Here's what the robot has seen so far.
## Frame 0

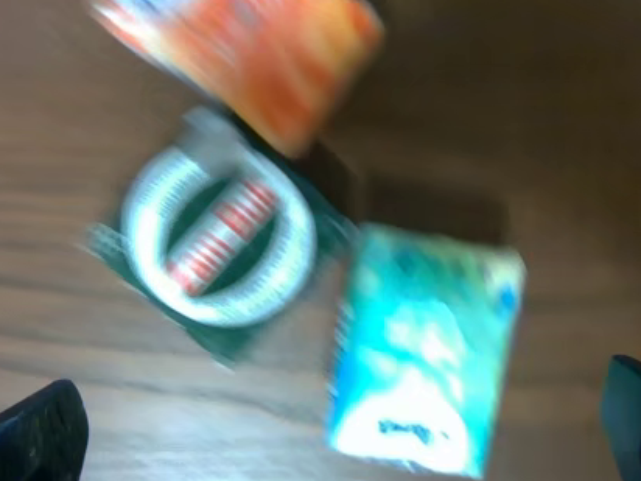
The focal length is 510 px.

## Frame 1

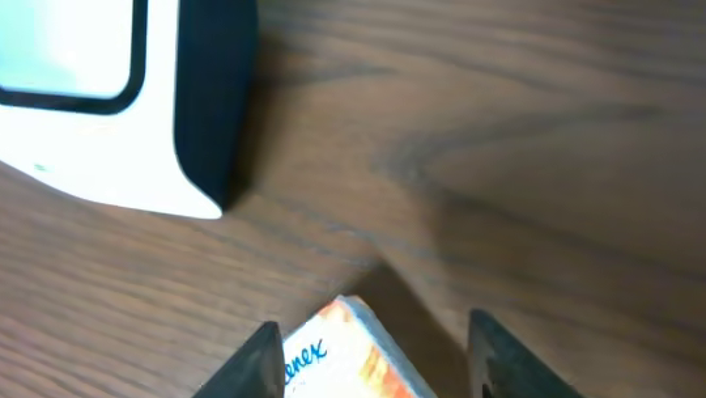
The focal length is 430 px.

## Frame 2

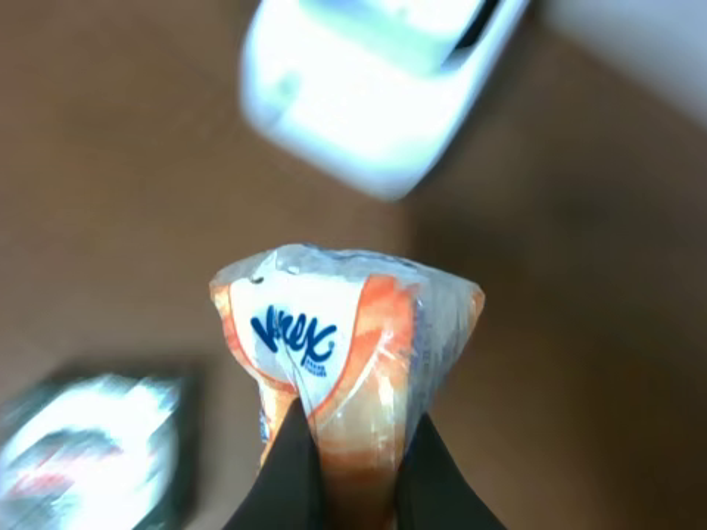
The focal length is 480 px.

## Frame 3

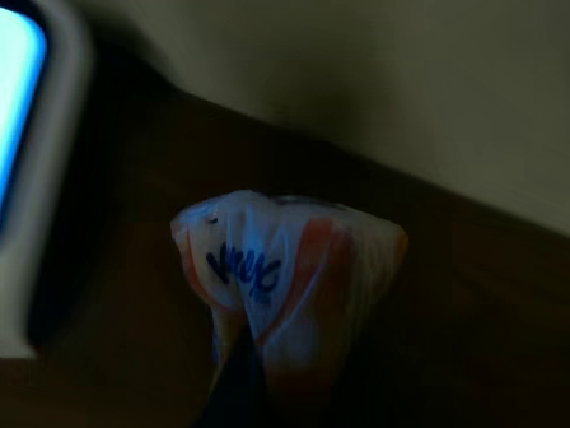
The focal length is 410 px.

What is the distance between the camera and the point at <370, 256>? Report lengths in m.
around 0.077 m
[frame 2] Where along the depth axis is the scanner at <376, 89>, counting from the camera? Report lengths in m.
around 0.180 m
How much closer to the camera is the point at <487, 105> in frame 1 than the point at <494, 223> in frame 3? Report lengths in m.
0.092 m
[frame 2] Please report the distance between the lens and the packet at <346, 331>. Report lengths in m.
around 0.075 m
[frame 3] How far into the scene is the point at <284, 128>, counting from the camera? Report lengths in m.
around 0.239 m
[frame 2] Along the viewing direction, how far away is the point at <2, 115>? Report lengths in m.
around 0.221 m
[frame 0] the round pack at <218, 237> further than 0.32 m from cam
no
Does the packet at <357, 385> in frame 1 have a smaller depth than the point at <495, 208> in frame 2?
yes
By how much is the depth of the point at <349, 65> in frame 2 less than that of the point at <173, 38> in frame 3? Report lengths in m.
0.029 m
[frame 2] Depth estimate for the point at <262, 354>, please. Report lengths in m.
around 0.089 m
